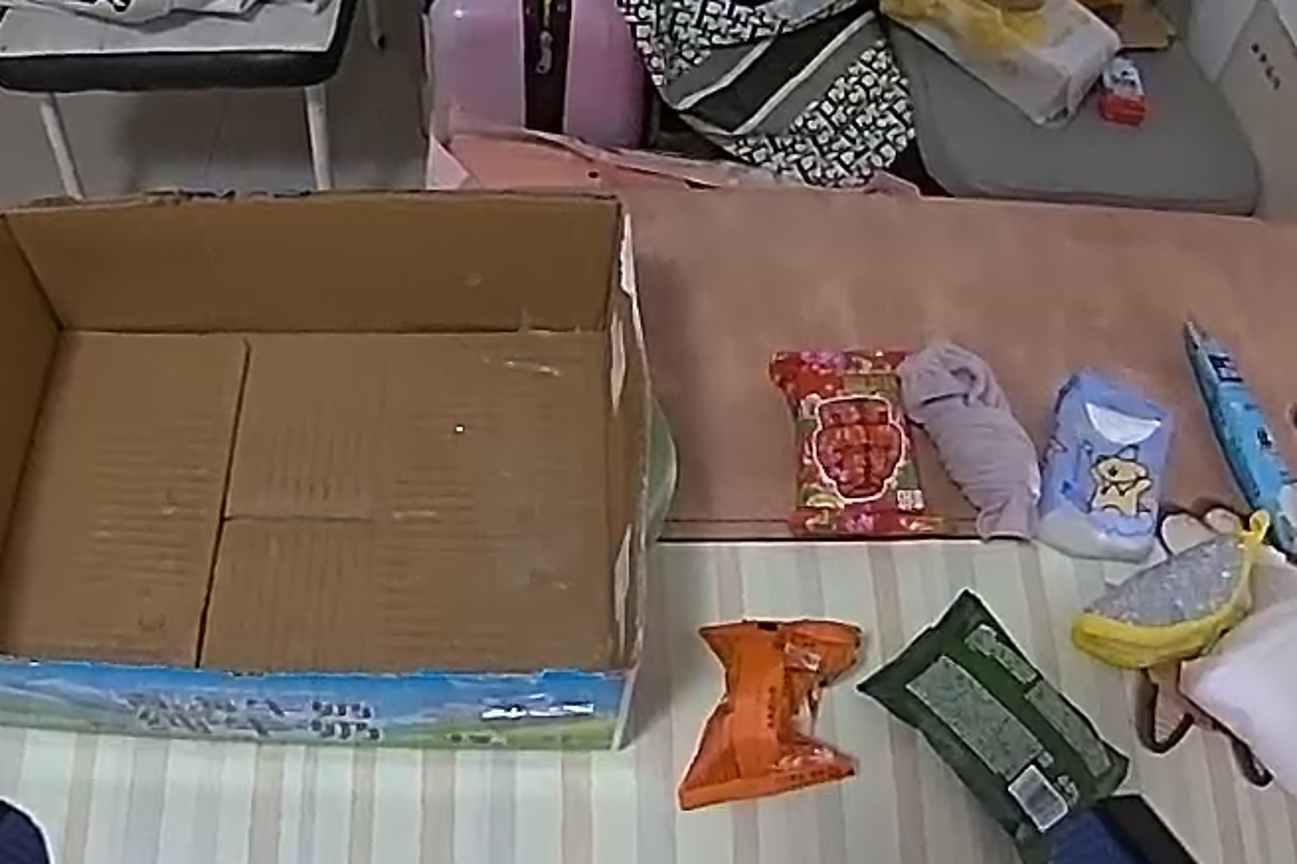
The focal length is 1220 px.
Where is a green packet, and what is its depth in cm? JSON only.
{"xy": [1003, 726], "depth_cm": 59.2}
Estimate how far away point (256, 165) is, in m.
1.667
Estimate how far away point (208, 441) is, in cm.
66.4
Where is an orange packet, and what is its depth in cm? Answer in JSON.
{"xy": [766, 706], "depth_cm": 60.2}
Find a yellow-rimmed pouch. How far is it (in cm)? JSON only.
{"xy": [1171, 607], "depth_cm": 60.2}
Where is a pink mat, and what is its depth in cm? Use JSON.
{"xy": [1131, 291], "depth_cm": 75.1}
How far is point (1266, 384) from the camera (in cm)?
72.0
